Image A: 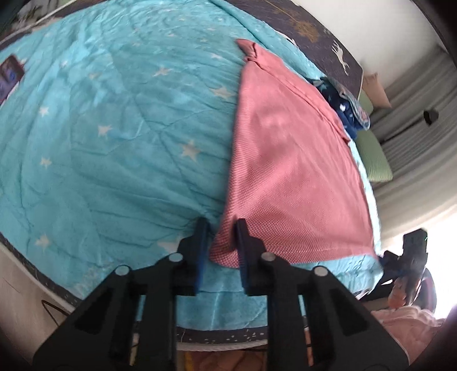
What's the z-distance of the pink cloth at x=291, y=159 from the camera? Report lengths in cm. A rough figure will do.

18

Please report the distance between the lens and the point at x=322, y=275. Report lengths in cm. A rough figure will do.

6

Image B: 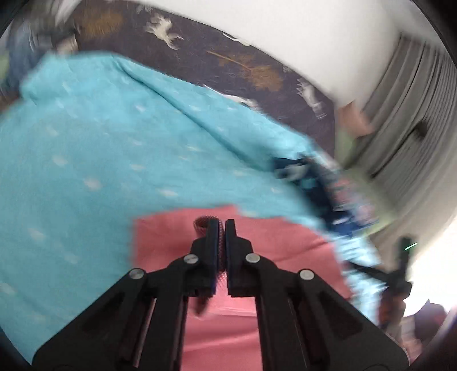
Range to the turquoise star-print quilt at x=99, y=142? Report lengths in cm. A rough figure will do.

29

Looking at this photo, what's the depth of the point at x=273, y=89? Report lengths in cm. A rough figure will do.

83

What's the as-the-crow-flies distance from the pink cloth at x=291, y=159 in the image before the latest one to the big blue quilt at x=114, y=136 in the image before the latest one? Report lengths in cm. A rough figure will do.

18

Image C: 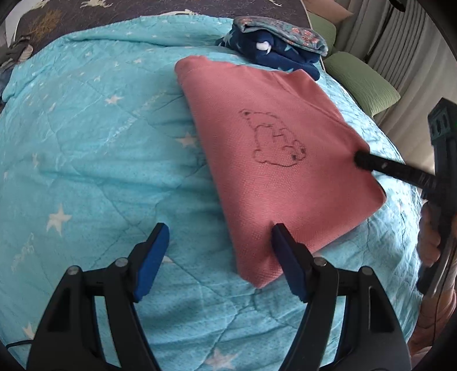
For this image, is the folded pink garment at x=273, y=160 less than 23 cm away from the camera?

yes

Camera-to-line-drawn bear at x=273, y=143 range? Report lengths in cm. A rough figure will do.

14

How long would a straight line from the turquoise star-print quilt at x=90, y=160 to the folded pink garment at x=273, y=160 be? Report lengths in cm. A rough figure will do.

16

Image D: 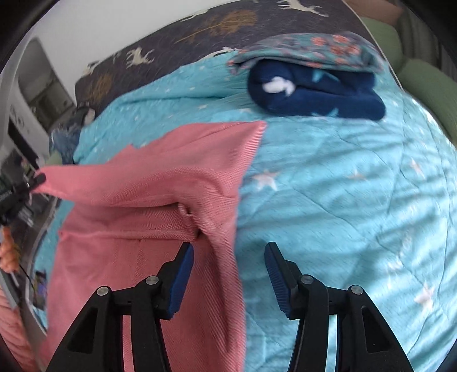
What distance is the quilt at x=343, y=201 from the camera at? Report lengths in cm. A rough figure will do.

12

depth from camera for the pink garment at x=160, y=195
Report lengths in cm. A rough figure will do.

15

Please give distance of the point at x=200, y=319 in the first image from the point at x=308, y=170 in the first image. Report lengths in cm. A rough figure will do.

18

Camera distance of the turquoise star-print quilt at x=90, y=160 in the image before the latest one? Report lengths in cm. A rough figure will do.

12

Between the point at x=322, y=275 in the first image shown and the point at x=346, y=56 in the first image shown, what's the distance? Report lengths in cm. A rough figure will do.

163

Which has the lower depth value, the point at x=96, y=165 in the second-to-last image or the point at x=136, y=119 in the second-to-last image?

point at x=96, y=165 in the second-to-last image

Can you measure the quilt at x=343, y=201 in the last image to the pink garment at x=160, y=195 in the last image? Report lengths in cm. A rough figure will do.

16

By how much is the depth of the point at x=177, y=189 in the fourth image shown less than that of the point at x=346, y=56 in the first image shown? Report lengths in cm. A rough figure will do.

72

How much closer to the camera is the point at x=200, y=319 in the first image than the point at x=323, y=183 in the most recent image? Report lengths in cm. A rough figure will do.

5

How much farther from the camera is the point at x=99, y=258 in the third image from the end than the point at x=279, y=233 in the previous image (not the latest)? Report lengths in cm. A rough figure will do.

5

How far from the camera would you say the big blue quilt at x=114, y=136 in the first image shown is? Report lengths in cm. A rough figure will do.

14

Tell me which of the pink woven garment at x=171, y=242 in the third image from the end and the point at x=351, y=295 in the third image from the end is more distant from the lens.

point at x=351, y=295 in the third image from the end

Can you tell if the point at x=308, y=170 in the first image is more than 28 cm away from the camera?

no

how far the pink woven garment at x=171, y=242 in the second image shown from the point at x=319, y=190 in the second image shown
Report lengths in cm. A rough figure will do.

38

